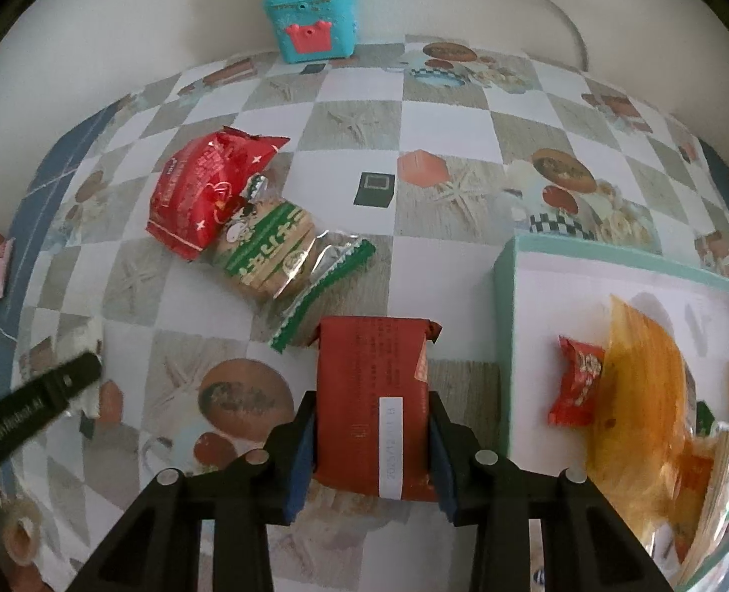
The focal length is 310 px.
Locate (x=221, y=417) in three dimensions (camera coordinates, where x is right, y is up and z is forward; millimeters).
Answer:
(-69, -58, 129)

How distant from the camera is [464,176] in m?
0.164

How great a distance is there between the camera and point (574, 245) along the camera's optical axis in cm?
11.7

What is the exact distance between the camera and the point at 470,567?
95 mm

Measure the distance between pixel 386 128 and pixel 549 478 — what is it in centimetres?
20.4

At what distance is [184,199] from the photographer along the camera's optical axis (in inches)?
5.20

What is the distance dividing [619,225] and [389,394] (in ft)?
0.612

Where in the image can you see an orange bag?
[642, 366]

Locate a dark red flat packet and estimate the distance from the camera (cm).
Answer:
[370,366], 10.6 cm

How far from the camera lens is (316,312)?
0.143 m

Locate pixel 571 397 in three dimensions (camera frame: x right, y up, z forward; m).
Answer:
(0.091, -0.043, 0.107)

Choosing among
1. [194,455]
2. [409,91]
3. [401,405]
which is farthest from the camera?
[409,91]

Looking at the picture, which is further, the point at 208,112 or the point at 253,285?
the point at 208,112

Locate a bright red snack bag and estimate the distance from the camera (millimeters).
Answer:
[198,196], 131 millimeters

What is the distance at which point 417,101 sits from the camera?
0.633 ft

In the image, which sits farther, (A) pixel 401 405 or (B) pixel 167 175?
(B) pixel 167 175

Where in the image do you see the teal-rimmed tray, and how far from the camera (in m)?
(505, 316), 0.119 m

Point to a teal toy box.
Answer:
(313, 16)

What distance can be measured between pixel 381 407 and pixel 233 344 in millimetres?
83

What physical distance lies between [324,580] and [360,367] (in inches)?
4.33

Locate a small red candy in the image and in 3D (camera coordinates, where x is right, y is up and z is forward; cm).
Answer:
(580, 381), at (9.5, -3.6, 10.7)

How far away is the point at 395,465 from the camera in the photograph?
0.092m

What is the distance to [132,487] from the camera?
115 millimetres
